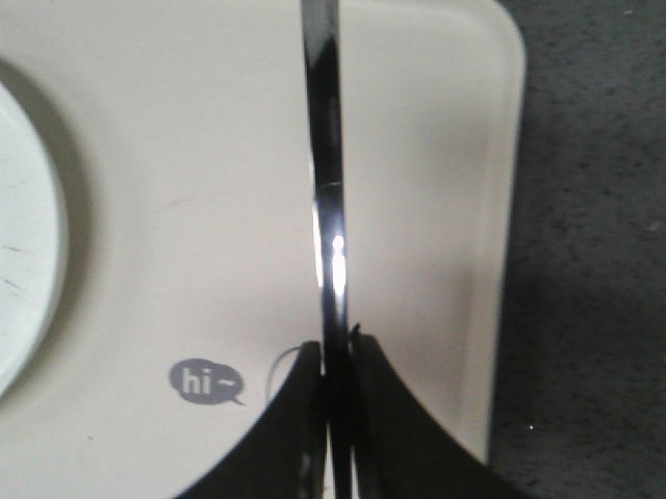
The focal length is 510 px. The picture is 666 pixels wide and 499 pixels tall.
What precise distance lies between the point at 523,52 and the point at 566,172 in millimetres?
54

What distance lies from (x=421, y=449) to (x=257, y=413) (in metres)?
0.152

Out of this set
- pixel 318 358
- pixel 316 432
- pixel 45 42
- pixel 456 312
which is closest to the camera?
pixel 316 432

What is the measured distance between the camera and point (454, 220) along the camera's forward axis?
8.32 inches

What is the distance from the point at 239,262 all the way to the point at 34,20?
14.7 cm

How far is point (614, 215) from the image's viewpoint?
0.681 feet

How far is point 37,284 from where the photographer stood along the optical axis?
0.692ft

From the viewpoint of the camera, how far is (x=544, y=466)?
201 mm

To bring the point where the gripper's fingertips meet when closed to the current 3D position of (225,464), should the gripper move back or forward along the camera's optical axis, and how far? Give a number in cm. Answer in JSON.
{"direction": "back", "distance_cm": 4.7}

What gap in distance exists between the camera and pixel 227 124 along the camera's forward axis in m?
0.223

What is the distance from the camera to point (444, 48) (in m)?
0.217

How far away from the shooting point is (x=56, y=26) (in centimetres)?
23.4

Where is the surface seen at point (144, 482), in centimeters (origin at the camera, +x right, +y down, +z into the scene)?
(-7.6, 10.1, 21.2)

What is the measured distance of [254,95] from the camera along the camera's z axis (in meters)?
0.223

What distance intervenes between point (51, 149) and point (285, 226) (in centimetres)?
11.0

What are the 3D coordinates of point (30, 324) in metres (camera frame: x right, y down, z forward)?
(-0.123, 0.036, 0.214)

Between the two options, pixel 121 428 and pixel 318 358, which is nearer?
pixel 318 358

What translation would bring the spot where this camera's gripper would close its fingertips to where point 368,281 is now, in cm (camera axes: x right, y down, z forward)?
(1.3, -1.4, 9.6)

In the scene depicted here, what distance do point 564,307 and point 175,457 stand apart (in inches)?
6.66

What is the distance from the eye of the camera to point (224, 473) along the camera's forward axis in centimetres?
6.7

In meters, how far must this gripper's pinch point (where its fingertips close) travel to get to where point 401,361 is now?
0.097

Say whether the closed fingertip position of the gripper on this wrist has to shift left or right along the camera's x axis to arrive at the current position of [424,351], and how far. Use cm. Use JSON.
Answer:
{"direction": "right", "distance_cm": 3.5}

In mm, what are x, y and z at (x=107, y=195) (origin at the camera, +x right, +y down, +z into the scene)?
(-97, -18, 225)

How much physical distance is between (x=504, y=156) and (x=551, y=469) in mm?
123

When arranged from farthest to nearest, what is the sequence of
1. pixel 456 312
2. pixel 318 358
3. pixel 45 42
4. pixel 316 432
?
pixel 45 42 > pixel 456 312 > pixel 318 358 > pixel 316 432

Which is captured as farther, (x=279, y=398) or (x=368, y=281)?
(x=368, y=281)

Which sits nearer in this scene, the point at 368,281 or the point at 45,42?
the point at 368,281
